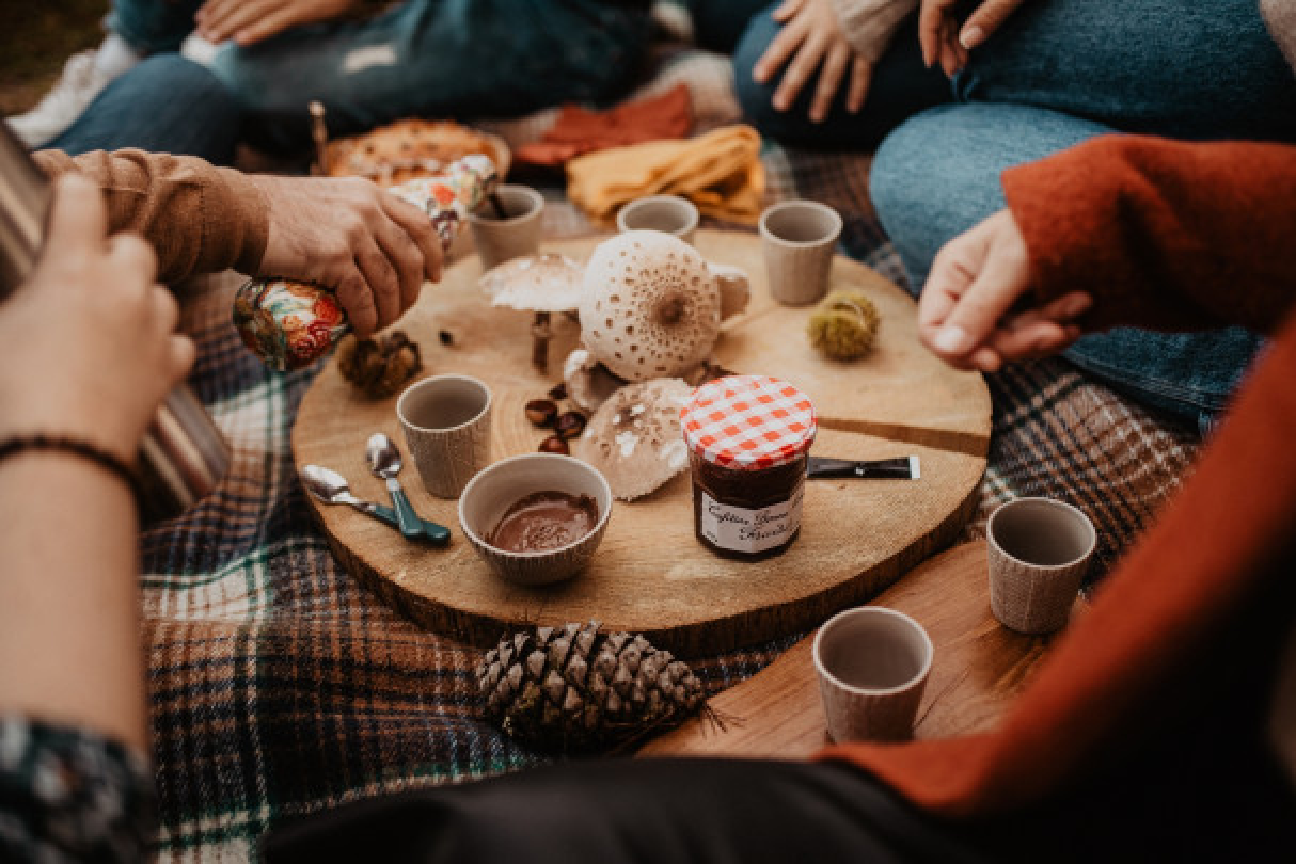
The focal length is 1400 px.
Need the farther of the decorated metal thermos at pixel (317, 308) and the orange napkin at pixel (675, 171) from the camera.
orange napkin
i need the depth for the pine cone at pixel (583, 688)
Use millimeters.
689
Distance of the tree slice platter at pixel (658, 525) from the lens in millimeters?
782
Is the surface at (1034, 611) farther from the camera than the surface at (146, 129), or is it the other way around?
surface at (146, 129)
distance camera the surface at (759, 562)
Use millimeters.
758
